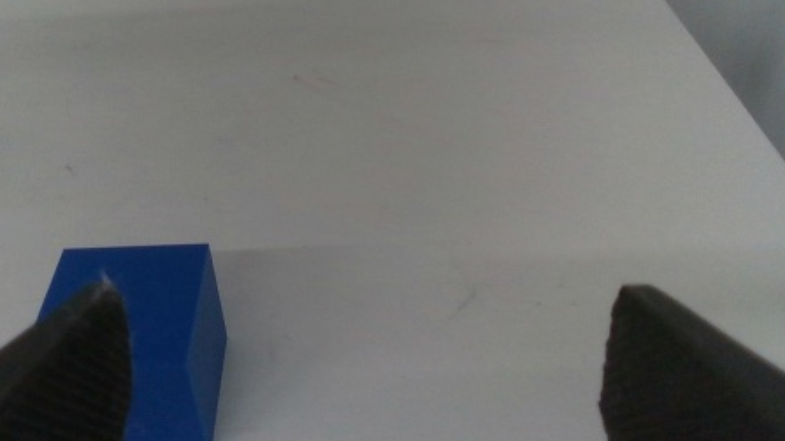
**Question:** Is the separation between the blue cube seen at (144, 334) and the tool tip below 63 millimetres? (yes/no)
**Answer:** no

